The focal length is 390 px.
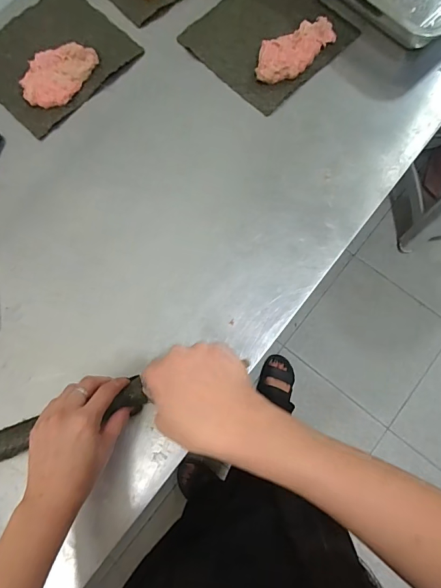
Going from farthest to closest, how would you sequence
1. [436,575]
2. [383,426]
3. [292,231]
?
1. [383,426]
2. [292,231]
3. [436,575]

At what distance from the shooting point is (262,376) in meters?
1.17

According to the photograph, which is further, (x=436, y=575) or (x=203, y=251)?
(x=203, y=251)

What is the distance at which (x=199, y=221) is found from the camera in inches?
19.01

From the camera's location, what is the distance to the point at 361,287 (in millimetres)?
1245

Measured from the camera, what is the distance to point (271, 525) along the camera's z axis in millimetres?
436

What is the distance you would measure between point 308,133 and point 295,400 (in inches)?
33.41

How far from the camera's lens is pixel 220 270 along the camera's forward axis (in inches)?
18.44

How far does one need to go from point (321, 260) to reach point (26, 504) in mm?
385

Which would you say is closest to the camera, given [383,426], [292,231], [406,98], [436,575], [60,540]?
[436,575]

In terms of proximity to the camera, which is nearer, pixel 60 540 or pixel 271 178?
pixel 60 540

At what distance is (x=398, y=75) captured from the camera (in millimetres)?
534

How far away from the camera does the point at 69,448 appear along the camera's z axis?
0.34 metres

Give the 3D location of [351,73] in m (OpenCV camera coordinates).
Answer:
(0.180, -0.303, 0.531)

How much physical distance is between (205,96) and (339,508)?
0.50 metres

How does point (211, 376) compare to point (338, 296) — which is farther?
point (338, 296)

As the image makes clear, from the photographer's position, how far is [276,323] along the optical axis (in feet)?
1.48

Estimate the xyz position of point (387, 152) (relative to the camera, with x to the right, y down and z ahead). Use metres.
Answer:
(0.213, -0.180, 0.493)

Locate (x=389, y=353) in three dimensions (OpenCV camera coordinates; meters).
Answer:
(0.525, 0.185, 1.202)

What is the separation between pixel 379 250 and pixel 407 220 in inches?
5.51

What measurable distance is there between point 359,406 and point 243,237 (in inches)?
35.56

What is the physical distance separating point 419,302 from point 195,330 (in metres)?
1.03

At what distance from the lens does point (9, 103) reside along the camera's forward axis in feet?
1.70
